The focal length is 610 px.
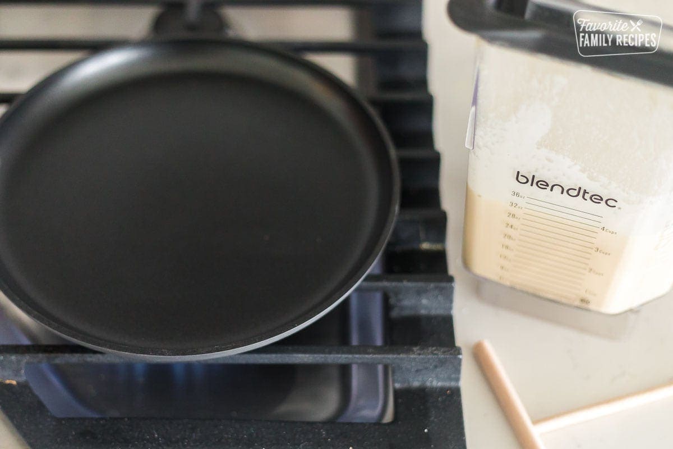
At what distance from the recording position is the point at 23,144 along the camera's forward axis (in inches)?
22.4

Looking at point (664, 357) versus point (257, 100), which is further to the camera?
point (257, 100)

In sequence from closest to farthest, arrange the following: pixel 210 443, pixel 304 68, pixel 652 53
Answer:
pixel 652 53 < pixel 210 443 < pixel 304 68

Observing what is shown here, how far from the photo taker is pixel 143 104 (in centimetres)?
61

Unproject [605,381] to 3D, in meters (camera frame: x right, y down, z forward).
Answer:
(0.21, 0.12, 0.47)

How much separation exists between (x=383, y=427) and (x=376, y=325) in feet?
0.34

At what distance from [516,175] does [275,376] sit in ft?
0.80

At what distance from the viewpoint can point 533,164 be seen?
15.4 inches

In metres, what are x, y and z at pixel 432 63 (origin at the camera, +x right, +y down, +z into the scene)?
(0.11, -0.19, 0.71)

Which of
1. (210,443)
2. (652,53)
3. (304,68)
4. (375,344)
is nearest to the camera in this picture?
(652,53)

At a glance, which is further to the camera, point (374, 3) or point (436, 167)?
point (374, 3)

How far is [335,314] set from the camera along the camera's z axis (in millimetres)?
521

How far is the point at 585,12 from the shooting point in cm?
36

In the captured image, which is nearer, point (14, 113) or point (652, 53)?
point (652, 53)

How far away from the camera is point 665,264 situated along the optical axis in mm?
431

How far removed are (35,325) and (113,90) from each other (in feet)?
0.81

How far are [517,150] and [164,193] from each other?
313 mm

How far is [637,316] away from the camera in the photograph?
51cm

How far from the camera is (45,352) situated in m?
0.45

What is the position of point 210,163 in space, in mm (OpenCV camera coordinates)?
(-119, -57, 571)

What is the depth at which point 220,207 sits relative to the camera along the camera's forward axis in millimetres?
536

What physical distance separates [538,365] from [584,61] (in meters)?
0.25

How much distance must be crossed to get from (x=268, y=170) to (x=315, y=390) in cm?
20
